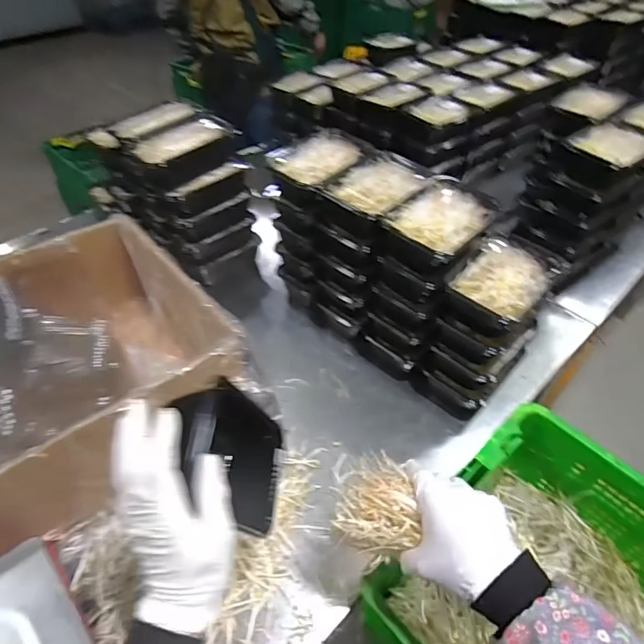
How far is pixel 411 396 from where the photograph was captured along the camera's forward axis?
81.9 cm

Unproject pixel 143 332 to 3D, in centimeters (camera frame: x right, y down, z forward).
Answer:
(-34.5, 2.0, 88.1)

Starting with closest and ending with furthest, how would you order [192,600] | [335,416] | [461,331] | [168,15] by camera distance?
[192,600] < [461,331] < [335,416] < [168,15]

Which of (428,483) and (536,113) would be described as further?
(536,113)

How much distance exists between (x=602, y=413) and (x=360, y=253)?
1741 mm

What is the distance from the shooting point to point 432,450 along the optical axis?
741 millimetres

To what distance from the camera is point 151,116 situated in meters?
0.93

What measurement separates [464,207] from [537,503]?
1.663 feet

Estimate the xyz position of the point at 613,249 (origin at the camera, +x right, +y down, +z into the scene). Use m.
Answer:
(0.695, -0.172, 1.085)

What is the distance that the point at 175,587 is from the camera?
336 millimetres

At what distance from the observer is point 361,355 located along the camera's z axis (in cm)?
88.9

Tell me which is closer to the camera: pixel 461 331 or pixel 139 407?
pixel 139 407

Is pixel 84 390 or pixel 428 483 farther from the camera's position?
pixel 84 390

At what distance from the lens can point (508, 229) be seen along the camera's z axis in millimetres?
1156

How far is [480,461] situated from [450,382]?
0.17 metres

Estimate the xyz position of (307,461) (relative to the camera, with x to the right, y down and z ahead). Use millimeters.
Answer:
(-23, 221, 720)

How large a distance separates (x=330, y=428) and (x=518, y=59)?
130.4 centimetres

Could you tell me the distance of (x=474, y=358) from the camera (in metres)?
0.71

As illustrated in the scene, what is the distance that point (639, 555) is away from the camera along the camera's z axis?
2.264 ft

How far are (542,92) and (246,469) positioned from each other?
4.137 ft

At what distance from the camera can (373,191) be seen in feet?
2.37

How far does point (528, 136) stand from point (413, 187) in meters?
0.83

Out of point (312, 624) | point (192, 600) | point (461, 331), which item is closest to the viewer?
point (192, 600)
